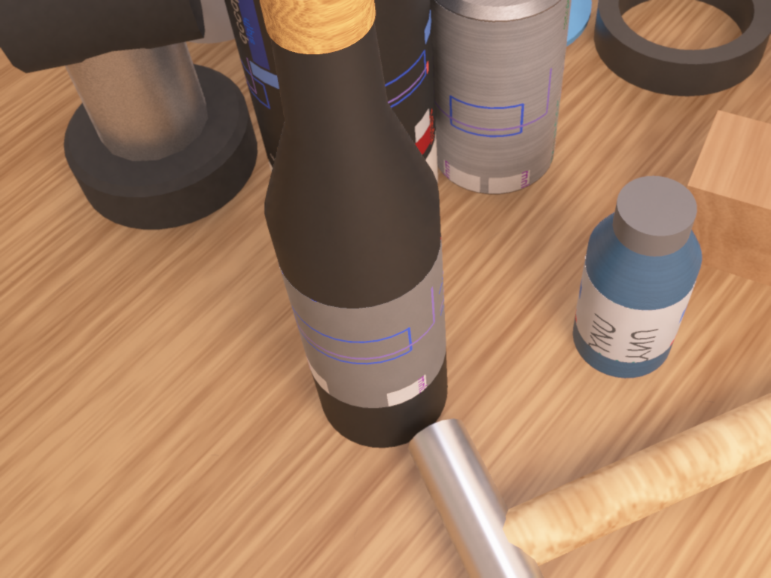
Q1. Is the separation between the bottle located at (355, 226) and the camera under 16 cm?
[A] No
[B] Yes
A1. [A]

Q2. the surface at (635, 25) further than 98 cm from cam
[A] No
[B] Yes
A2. [A]

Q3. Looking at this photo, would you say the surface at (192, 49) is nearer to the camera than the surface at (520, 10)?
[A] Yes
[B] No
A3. [B]

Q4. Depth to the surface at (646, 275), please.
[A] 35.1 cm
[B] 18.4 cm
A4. [A]

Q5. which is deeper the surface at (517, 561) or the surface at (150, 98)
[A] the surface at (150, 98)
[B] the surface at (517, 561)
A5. [A]

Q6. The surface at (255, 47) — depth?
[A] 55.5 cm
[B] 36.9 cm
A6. [B]

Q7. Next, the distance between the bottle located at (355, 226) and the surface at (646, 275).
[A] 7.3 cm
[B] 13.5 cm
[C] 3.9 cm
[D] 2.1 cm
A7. [B]

